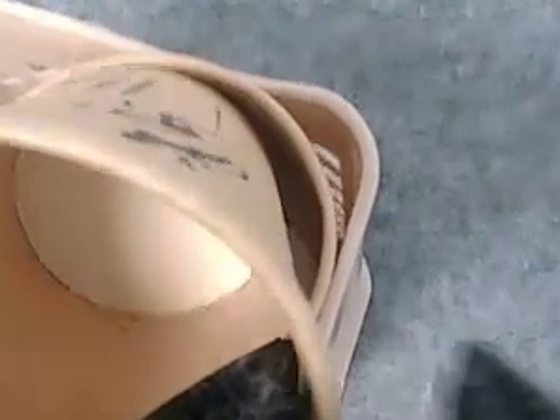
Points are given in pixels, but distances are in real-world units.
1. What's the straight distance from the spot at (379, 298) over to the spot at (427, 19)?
117 mm
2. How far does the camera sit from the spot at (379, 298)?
314 mm
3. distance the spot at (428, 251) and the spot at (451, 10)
102 mm
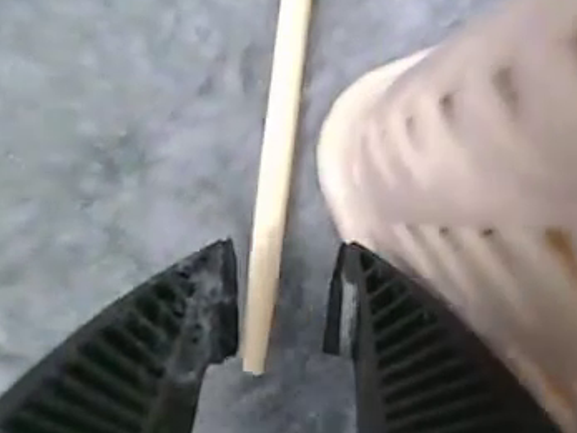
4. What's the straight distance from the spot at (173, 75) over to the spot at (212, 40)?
12 mm
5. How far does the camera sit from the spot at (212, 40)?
154 mm
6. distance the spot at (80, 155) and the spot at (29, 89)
16 mm
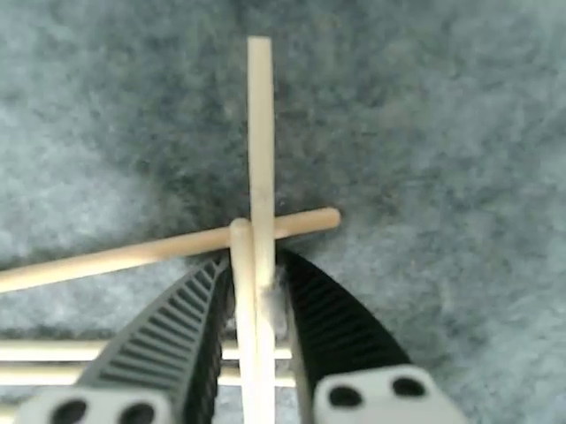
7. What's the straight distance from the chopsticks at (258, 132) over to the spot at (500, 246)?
81 mm
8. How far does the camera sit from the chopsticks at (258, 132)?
96 mm
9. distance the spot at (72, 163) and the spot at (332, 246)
73 mm
